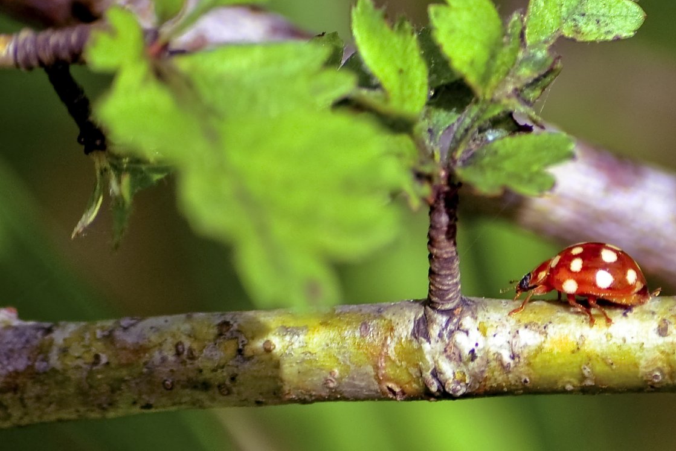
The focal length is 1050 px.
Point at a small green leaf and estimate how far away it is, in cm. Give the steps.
Pixel: (260, 156)
Opposite edges: (95, 42), (385, 242)
Apparent span = √((385 - 95)² + (242 - 42)²) = 352 px
Real span ≈ 1.2 cm
Depth = focal length × real span / apparent span = 1050 × 1.2 / 352 = 3.6 cm
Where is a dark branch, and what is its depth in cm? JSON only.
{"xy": [77, 107], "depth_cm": 4.5}
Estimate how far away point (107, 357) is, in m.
0.054
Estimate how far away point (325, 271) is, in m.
0.034
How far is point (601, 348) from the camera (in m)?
0.052
